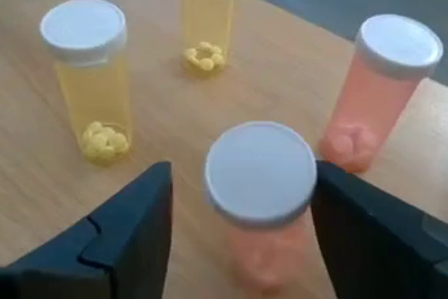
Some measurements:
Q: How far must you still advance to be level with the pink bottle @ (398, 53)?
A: approximately 0.033 metres
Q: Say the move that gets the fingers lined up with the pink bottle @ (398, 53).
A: right: 0.049 metres; up: 0.025 metres
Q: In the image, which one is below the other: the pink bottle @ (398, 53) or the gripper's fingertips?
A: the gripper's fingertips
